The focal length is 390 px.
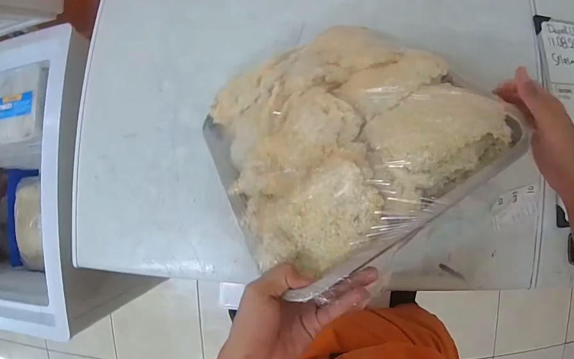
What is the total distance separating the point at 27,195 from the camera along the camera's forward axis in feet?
3.222

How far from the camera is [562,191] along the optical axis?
1.045 ft

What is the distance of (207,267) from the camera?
0.609 metres

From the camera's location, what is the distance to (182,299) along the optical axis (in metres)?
1.394

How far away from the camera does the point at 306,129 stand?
0.400 metres

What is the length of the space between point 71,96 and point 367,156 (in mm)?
623

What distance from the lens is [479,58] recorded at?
599 millimetres

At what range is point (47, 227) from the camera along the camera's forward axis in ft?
2.230

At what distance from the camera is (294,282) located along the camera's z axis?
31.0cm

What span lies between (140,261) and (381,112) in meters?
0.458

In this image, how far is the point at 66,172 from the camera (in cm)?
68.0

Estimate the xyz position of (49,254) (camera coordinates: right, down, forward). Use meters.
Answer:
(-0.485, 0.143, 0.681)

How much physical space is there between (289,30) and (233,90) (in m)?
0.171

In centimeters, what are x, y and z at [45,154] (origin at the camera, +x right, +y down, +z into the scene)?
(-49.6, -5.8, 69.4)

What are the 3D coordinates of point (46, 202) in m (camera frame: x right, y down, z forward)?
(-0.486, 0.039, 0.683)
